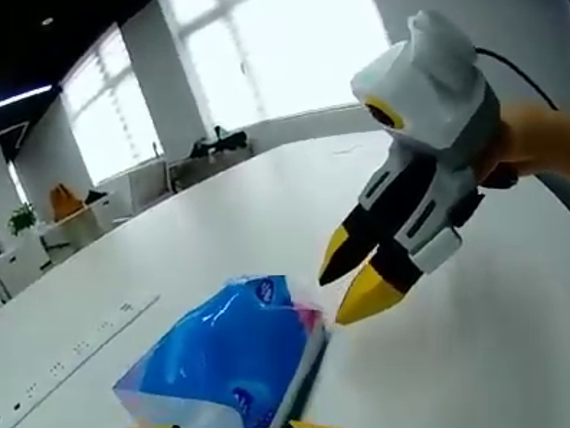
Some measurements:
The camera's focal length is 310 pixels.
(1) Okay, how far behind pixel x=248, y=392 does pixel x=429, y=212 sit (centimeters)? Reply in plain English.
Solution: Depth difference is 2.6 cm.
(2) Okay, how far behind pixel x=327, y=382 does pixel x=115, y=198 sit (centimeters)? Reply in plain English.
Solution: Depth difference is 282.4 cm.
(3) Okay, how far behind pixel x=387, y=172 does pixel x=82, y=160 sit (centimeters)? Reply in plain English.
Solution: Depth difference is 353.8 cm.
(4) distance camera pixel x=58, y=189
Use centimeters. Reply in plain English.
Solution: I'd estimate 270.1 cm.
